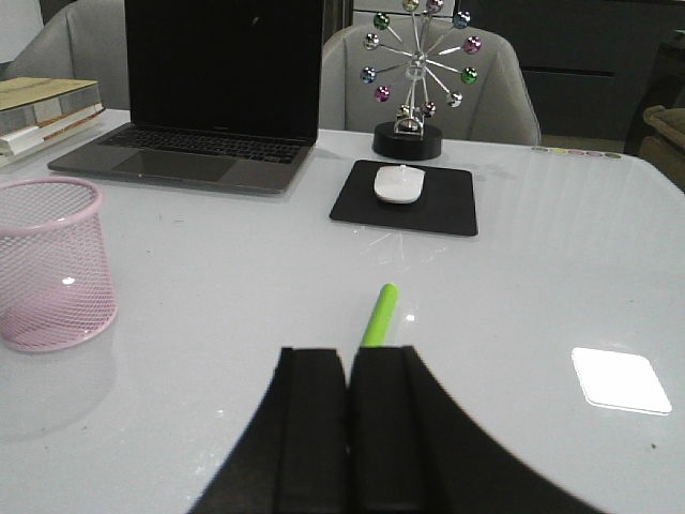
**Question:** Is the green highlighter near [380, 313] less than 19 cm away from where the picture was taken? (yes/no)
**Answer:** No

**Question:** Report the depth value at point [302, 334]. (Unit: centimeters) Digits only.
**Answer:** 40.5

**Question:** What's the depth of point [240, 130] in this frame? (Unit: centimeters) Digits only.
**Answer:** 82.3

